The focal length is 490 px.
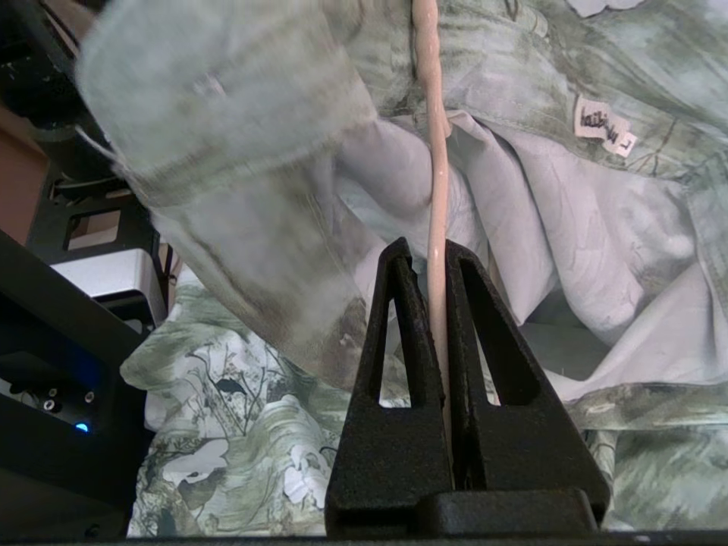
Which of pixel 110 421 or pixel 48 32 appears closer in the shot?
pixel 110 421

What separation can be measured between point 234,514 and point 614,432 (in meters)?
0.228

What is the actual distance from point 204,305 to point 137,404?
12.3cm

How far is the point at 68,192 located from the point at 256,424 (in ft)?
1.398

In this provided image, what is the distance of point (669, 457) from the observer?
0.224 meters

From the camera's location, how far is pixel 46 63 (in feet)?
1.584

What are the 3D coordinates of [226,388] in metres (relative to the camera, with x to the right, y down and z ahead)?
(-0.106, 0.090, 0.382)

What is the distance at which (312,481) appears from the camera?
0.921ft

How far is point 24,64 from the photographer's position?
47.6 cm

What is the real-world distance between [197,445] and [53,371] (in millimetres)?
172

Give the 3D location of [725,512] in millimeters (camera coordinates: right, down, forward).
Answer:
(155, 103, 197)

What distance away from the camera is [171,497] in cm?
35.4

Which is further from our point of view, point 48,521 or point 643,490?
point 48,521

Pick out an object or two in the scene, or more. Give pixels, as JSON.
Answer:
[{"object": "green leafy shirt", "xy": [663, 227]}, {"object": "thin cream hanger", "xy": [438, 151]}]

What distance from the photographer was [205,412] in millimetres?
400

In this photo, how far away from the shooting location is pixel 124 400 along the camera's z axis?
420mm

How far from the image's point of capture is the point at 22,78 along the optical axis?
1.591 ft

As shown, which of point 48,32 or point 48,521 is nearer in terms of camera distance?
point 48,521
